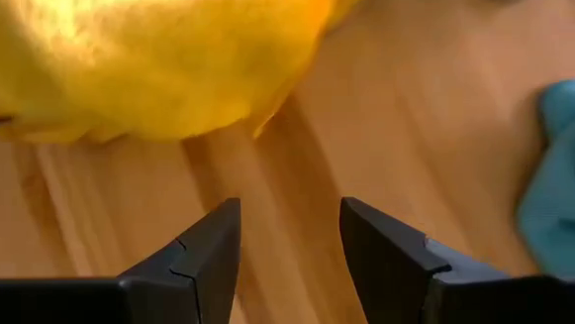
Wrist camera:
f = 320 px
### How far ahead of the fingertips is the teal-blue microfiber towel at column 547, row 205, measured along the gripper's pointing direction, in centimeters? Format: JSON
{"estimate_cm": 8.6}

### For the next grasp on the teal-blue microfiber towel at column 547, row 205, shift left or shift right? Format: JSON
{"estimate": "right"}

